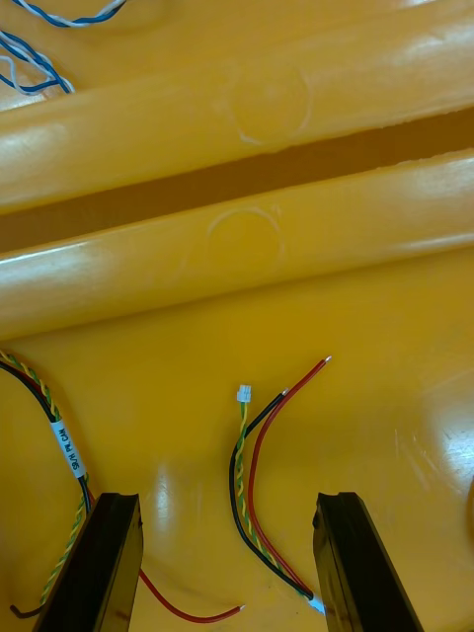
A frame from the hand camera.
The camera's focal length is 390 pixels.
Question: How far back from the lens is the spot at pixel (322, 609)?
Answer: That's 0.162 meters.

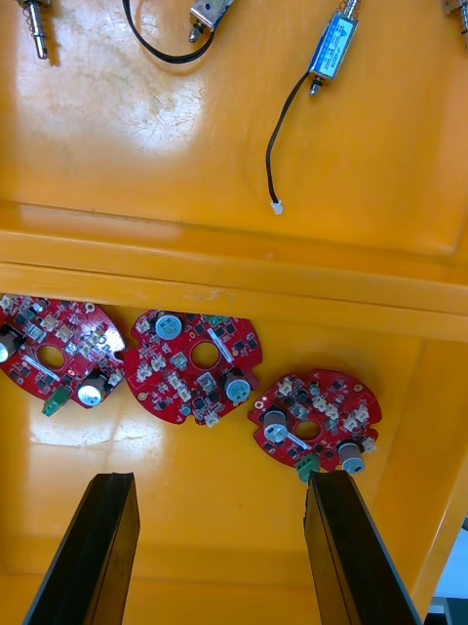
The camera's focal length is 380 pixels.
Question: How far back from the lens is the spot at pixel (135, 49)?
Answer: That's 0.206 meters.

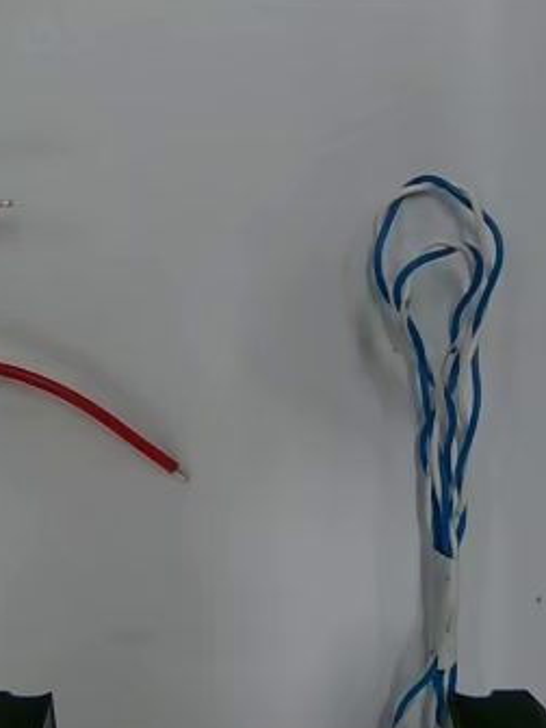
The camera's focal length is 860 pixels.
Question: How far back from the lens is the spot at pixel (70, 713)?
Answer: That's 0.149 meters.

